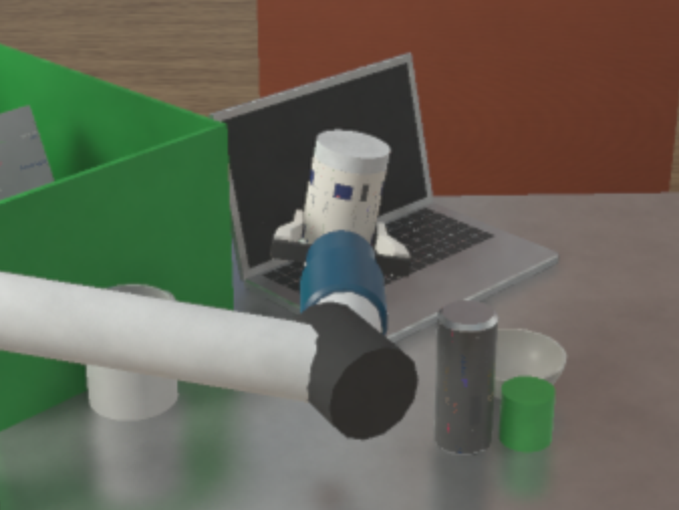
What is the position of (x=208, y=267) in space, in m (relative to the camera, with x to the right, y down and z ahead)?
(-0.133, 0.012, 1.435)

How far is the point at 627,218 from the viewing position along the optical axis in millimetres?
1719

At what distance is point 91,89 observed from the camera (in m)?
1.522

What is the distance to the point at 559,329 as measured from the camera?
1468 mm

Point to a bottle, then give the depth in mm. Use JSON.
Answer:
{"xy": [345, 184], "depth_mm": 1219}

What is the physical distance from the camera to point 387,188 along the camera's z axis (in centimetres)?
168.0

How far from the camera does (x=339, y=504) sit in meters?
1.194

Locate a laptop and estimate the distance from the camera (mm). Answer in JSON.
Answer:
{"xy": [405, 206], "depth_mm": 1705}

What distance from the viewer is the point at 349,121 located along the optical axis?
64.10 inches

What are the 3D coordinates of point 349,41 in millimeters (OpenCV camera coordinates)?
(20, -421, 2766)

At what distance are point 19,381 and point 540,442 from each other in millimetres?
479

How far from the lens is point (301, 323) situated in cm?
102.3

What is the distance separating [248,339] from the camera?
1004 millimetres

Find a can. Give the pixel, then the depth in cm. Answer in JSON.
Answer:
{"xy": [464, 377], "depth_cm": 121.9}
